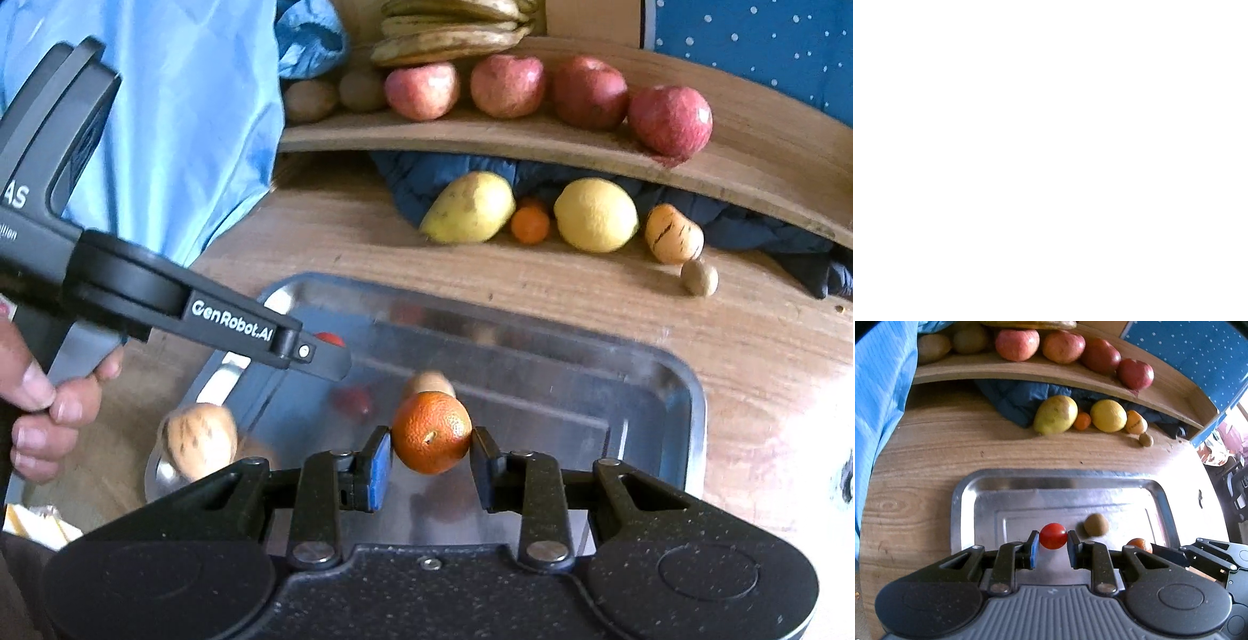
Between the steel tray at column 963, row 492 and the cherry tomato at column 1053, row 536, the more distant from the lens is the steel tray.
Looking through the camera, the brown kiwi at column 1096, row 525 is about 0.187 m away.
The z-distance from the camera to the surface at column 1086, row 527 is 0.192 m.
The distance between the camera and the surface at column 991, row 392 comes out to 0.231 m.
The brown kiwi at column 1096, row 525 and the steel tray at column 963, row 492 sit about 0.142 m from each other.
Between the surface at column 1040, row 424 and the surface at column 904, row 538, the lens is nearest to the surface at column 904, row 538.
